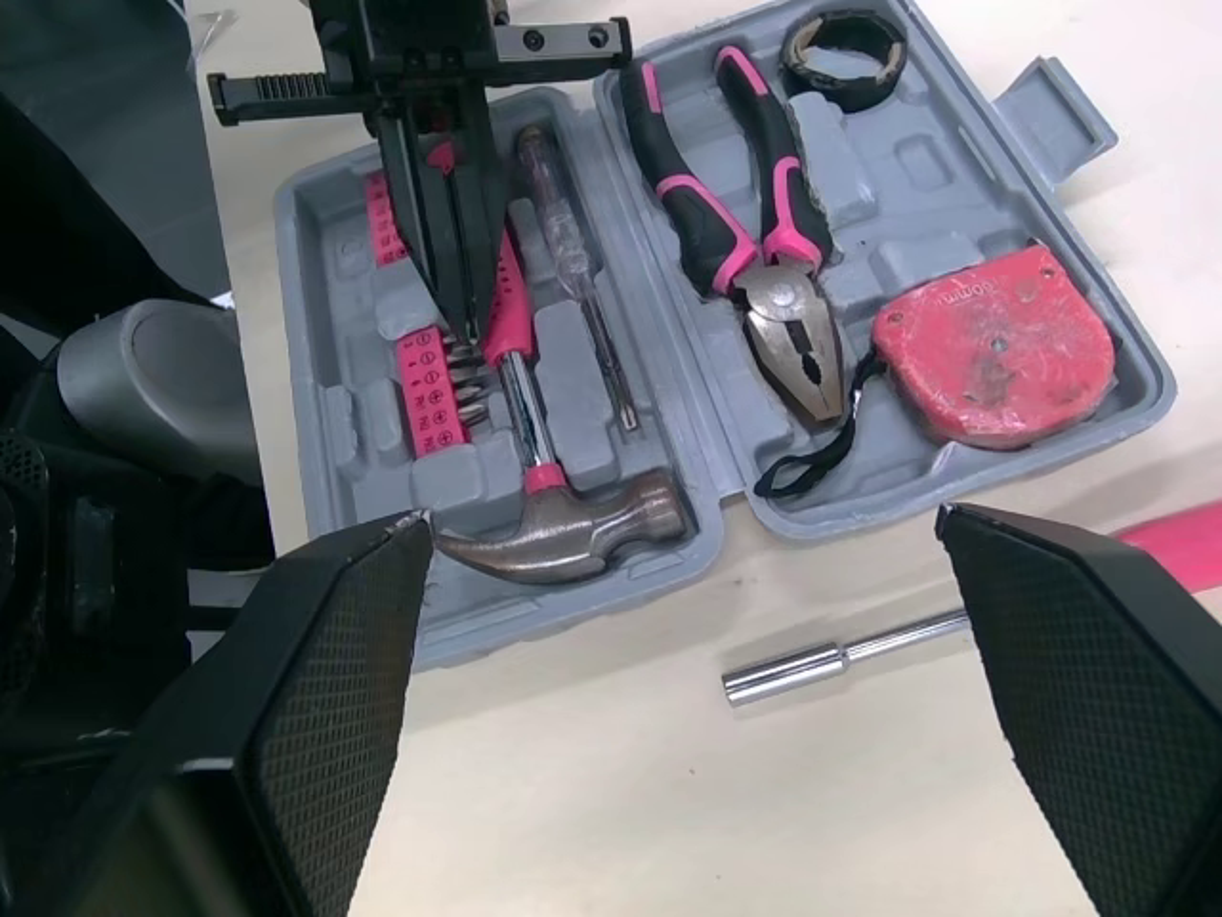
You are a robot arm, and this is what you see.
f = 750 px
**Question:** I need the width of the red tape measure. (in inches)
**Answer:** 2.3 inches

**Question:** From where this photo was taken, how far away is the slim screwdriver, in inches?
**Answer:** 10.0 inches

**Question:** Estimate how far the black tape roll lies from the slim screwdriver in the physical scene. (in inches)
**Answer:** 5.4 inches

